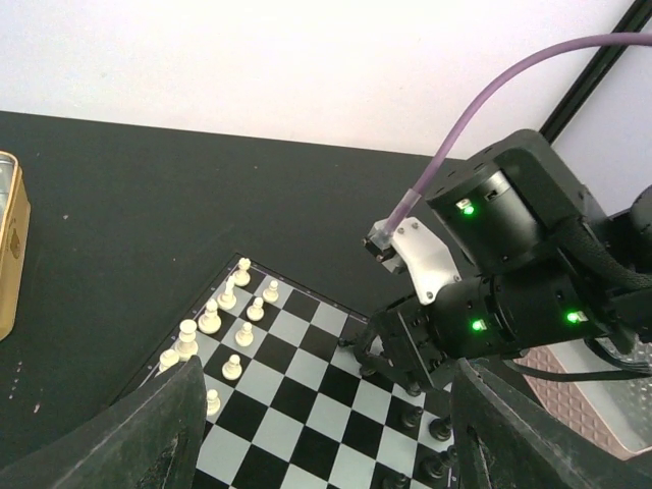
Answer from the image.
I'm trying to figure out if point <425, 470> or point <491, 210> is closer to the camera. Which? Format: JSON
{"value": "point <491, 210>"}

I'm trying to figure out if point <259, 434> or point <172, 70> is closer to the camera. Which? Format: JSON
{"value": "point <259, 434>"}

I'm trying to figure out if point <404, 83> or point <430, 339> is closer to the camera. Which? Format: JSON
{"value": "point <430, 339>"}

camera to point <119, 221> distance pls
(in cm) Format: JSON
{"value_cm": 43.1}

